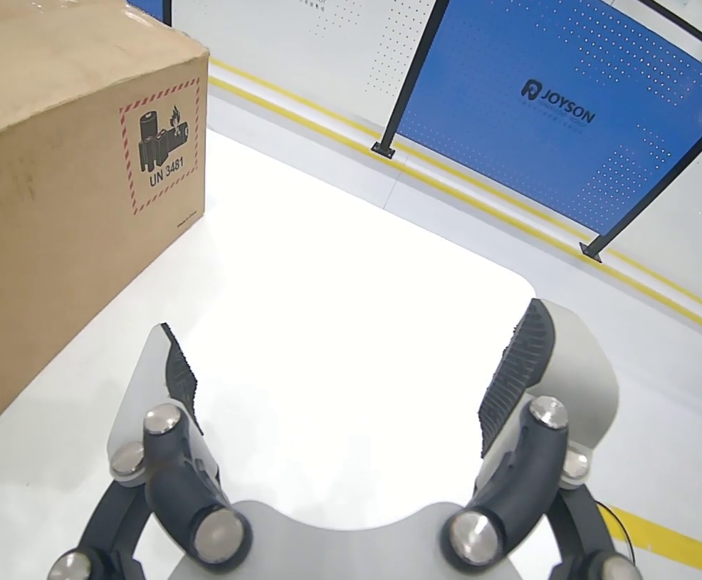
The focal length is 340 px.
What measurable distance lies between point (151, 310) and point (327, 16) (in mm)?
2118

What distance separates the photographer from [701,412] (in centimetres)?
136.8

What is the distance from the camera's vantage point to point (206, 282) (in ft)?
1.075

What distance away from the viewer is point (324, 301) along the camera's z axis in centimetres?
35.1

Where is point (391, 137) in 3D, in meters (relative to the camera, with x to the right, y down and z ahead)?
(0.252, -0.927, 2.100)

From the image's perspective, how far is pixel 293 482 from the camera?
242mm

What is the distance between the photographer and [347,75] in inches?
77.99

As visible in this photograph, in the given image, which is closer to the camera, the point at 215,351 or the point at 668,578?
the point at 215,351

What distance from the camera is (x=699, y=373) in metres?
1.539

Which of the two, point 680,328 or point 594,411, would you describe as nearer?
point 594,411

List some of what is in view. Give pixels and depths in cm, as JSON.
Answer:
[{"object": "red-dashed label", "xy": [162, 146], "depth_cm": 25.6}]

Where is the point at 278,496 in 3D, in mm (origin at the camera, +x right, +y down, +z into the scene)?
(-49, 140, 234)

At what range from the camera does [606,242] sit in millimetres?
1987

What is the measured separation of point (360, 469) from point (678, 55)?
2.227 m

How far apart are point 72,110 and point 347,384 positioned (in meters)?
0.259

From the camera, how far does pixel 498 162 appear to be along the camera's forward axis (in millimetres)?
1980

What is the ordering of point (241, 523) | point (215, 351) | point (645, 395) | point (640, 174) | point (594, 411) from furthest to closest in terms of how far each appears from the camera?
point (640, 174) > point (645, 395) > point (215, 351) > point (594, 411) > point (241, 523)

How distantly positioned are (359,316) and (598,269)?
2113 mm
